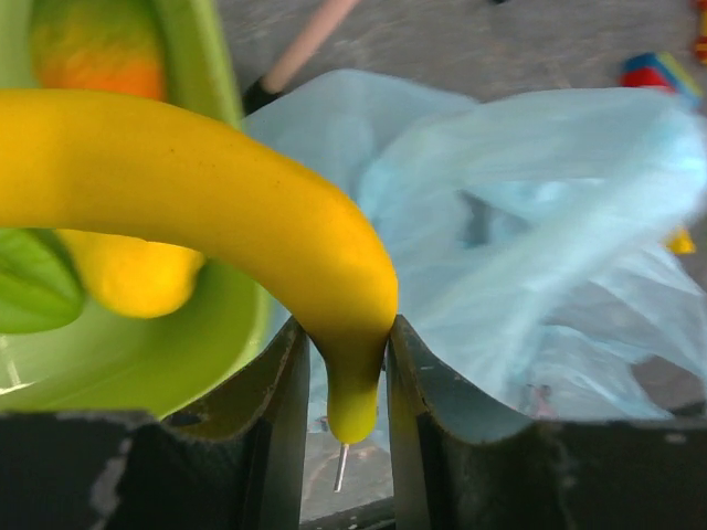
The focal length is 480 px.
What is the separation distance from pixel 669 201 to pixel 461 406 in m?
0.139

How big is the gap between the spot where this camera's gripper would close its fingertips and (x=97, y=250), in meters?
0.160

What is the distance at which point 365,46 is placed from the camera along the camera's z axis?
1.242ft

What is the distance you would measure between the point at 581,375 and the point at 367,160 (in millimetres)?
252

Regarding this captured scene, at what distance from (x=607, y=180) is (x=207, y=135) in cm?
14.3

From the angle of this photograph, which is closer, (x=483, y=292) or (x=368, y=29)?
(x=483, y=292)

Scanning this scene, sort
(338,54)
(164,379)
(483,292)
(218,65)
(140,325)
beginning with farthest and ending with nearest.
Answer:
(338,54) > (140,325) > (164,379) > (218,65) > (483,292)

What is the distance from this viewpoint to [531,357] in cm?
38.8

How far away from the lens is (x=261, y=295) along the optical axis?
10.23 inches

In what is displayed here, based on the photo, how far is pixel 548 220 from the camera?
0.183 meters

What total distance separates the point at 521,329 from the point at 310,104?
18.0 centimetres

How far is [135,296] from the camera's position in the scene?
0.808 ft

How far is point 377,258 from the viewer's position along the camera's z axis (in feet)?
0.369

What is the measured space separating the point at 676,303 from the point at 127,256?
35.5cm

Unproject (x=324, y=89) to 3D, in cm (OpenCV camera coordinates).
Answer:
(-1.8, -10.7, 29.3)

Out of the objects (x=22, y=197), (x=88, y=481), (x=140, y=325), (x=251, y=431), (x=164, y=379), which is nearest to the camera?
(x=88, y=481)

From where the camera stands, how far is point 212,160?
8.9cm

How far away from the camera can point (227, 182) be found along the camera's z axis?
9.1 cm

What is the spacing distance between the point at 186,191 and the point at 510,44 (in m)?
0.459

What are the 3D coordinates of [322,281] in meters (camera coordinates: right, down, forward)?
(-0.007, 0.004, 0.107)

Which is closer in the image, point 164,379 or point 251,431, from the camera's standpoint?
point 251,431

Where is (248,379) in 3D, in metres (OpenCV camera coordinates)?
(-0.020, 0.022, 0.092)

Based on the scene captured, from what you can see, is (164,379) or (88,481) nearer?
(88,481)

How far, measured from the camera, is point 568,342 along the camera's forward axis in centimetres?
38.9

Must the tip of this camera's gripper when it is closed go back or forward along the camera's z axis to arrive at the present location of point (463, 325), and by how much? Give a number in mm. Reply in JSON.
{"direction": "forward", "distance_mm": 58}

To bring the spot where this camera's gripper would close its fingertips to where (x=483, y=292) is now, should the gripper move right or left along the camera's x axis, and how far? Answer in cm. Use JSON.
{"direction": "right", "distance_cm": 5.5}

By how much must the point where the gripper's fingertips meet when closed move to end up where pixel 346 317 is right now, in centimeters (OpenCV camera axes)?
(0.0, -0.6, -3.5)
